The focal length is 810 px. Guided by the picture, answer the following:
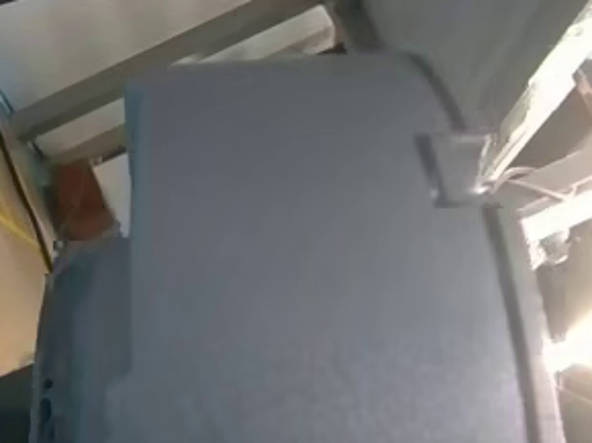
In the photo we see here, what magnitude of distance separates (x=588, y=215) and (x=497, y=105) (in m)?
0.36

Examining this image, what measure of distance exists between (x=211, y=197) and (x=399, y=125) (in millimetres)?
20

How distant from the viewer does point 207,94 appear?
7.8 cm

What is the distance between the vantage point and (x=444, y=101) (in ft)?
0.27

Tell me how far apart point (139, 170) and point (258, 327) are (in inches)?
0.72

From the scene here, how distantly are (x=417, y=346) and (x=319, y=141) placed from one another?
21 mm

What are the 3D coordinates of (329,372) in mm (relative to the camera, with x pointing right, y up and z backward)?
(3, -12, -63)

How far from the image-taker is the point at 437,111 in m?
0.08

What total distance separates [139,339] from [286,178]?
0.02 m

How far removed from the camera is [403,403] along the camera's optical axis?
6.3cm

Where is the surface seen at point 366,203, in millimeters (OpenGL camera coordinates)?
(6, 1, -71)

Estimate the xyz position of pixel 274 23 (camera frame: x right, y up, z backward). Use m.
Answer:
(-0.027, 0.226, -0.962)

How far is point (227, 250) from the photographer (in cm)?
6.7

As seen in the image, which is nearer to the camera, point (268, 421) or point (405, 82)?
point (268, 421)

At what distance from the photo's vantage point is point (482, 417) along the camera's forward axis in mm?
64

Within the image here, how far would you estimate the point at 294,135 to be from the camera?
75 mm

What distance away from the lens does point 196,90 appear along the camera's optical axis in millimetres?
78

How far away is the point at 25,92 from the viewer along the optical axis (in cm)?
97.4

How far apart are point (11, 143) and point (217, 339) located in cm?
89.7
